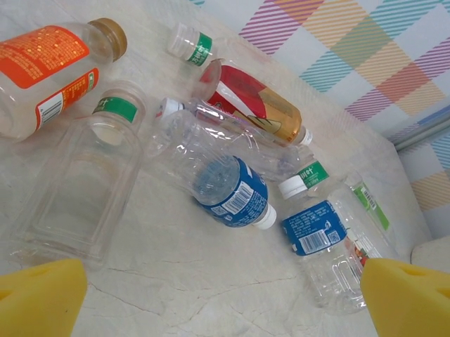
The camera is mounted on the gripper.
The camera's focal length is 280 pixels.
To approach the white cap at <294, 185>, should a gripper at the image's centre head right or left in the picture?

Right.

If a perception system reported the white cap at <294, 185>'s side relative to the gripper in the camera view with left and right swapped by a bug, which side would it report, left or right?

Left.

